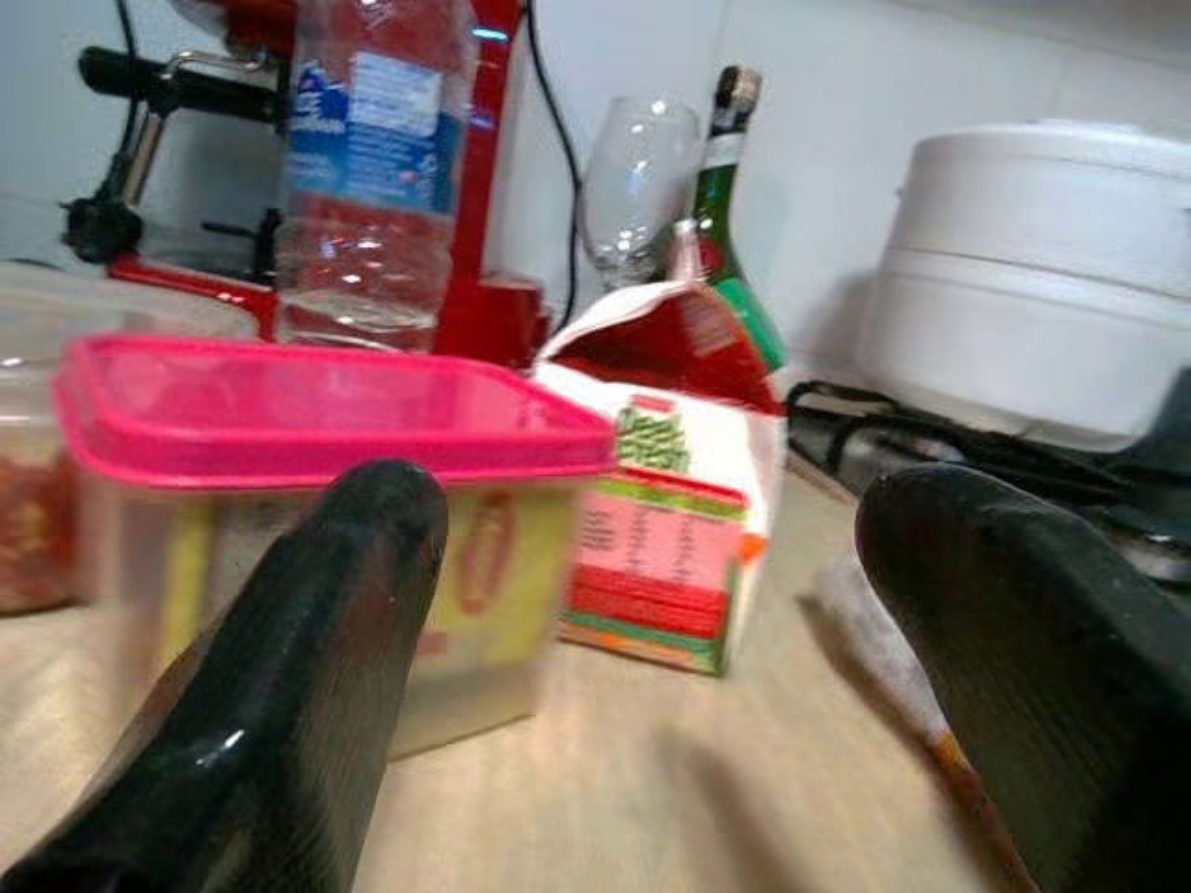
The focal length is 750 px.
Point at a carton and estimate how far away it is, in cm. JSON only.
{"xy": [674, 505], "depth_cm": 17.9}
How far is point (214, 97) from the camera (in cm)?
45.5
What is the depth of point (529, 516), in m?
0.140
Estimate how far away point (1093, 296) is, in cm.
40.7
